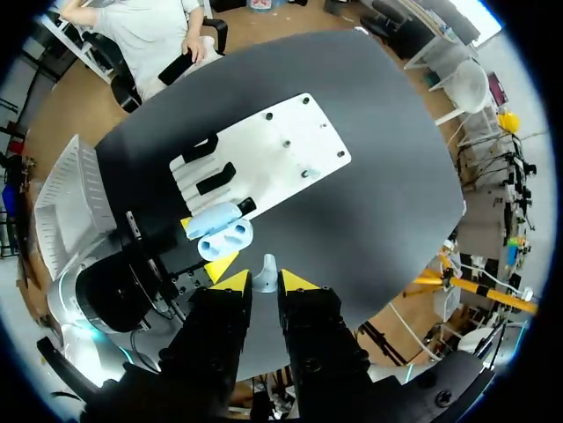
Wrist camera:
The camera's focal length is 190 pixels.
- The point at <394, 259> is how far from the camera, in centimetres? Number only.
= 32.9
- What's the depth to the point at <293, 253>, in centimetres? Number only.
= 31.3
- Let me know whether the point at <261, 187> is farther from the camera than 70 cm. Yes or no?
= No
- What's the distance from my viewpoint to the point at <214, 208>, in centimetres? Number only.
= 13.8
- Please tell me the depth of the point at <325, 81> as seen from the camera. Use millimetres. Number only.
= 326
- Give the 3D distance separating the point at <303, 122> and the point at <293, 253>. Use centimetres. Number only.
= 23.5
